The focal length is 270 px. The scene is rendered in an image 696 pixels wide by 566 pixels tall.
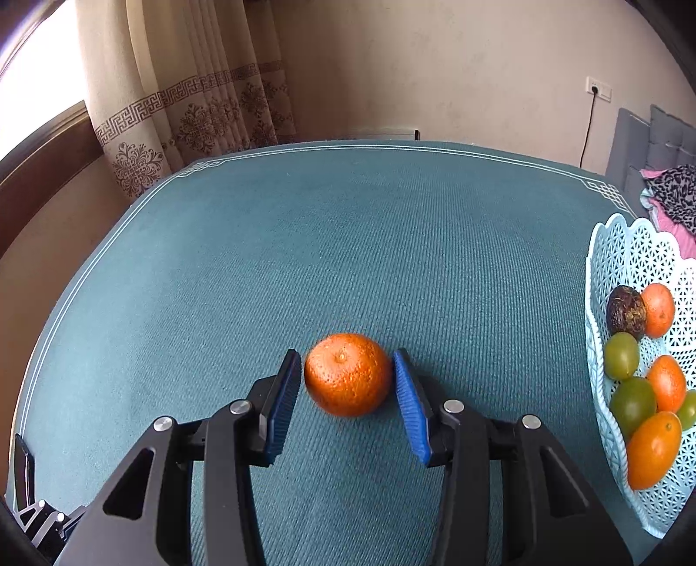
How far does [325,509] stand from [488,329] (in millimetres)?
131

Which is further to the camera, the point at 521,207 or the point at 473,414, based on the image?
the point at 521,207

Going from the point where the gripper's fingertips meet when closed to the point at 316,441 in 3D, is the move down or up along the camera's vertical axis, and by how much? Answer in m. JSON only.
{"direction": "down", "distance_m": 0.039}

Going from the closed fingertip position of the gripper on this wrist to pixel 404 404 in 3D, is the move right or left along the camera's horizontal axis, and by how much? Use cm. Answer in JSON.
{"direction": "right", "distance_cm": 2.2}

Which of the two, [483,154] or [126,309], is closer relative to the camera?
[126,309]

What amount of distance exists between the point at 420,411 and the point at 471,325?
0.286 feet

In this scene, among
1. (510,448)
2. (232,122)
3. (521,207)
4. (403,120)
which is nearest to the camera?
(510,448)

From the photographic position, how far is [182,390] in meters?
0.137

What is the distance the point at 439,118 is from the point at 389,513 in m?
1.334

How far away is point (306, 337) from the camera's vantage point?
15.4 centimetres

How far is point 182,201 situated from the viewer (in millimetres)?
295

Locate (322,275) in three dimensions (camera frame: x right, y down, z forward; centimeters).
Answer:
(-1.6, -0.8, 18.3)

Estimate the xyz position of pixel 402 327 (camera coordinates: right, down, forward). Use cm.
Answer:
(3.3, 2.3, 15.1)

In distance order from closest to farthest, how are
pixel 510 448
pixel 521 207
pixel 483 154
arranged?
pixel 510 448 → pixel 521 207 → pixel 483 154

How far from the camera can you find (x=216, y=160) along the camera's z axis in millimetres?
397

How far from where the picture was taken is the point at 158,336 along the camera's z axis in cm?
16.4

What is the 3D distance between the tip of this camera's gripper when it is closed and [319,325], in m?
0.036

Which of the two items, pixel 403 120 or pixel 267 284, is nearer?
pixel 267 284

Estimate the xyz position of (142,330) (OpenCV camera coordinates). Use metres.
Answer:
(-0.164, 0.035, 0.169)

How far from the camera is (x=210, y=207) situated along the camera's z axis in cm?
27.0

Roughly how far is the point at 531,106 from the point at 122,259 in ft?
4.915

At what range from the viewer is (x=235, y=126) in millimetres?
696

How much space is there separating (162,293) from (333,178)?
8.15 inches

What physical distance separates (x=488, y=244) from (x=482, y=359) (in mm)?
98

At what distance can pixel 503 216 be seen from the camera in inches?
8.08

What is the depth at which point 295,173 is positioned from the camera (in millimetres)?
293

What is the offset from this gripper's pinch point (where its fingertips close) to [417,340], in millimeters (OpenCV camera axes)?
(39, -7, 15)
